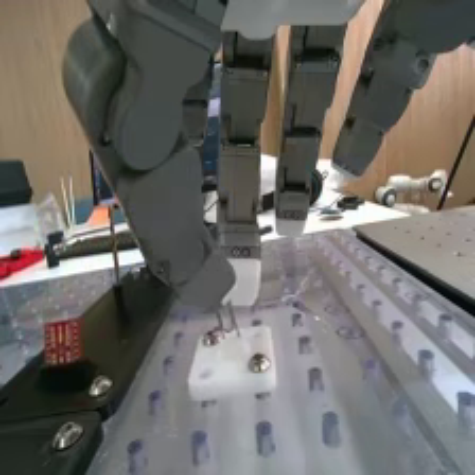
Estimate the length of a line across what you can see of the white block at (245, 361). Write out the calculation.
Actual size ≈ 3.9 cm
Edge pixels: (192, 369), (274, 357)
Size in pixels = √((274 − 192)² + (369 − 357)²) = 83 px
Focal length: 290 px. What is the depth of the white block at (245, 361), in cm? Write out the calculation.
Depth = focal length × actual size ÷ size in pixels = 290 × 3.9 ÷ 83 = 13.6 cm
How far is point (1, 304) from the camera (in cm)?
31.3
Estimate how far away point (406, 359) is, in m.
0.13
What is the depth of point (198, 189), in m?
0.08
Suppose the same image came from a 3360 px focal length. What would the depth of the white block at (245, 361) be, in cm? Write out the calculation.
Depth = focal length × actual size ÷ size in pixels = 3360 × 3.9 ÷ 83 = 157.9 cm
